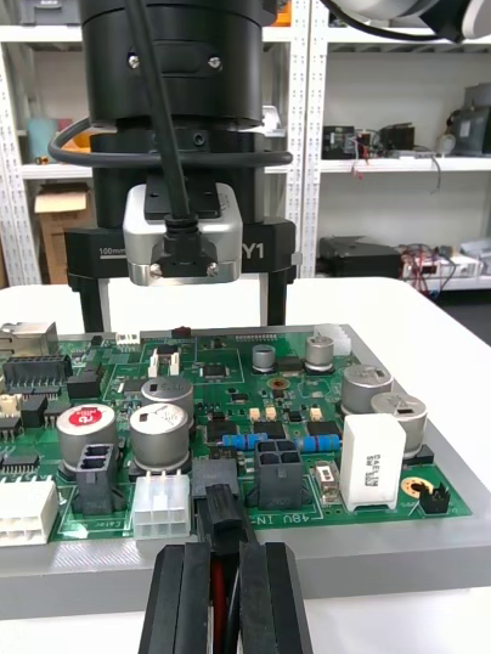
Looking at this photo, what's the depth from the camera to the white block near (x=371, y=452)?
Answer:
13 centimeters
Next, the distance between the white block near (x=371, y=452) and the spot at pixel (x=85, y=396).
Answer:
12 centimeters
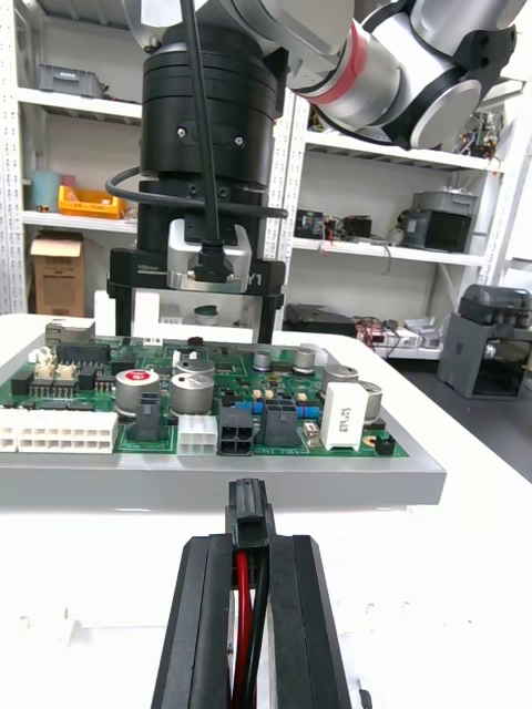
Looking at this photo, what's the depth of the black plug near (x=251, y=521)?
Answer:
11 centimeters
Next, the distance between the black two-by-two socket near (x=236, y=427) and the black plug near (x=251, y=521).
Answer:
5 centimeters
